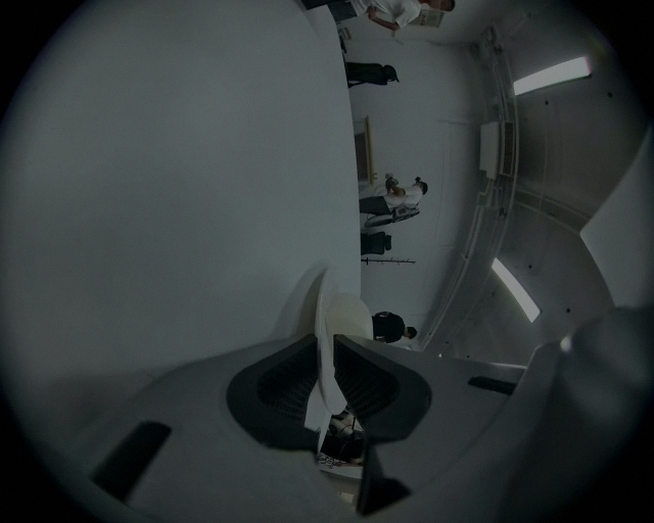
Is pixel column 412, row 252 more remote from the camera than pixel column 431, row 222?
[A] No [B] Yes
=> [B] Yes
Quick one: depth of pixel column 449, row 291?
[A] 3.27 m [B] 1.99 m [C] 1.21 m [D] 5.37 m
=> [A] 3.27 m
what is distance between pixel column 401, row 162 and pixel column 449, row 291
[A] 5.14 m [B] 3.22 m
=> [B] 3.22 m
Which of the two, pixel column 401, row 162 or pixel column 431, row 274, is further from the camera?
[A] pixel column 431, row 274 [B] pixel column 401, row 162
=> [A] pixel column 431, row 274
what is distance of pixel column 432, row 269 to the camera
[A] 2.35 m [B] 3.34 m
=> [B] 3.34 m
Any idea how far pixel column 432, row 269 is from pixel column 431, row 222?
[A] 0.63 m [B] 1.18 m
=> [B] 1.18 m
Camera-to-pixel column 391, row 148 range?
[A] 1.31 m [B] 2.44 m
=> [B] 2.44 m
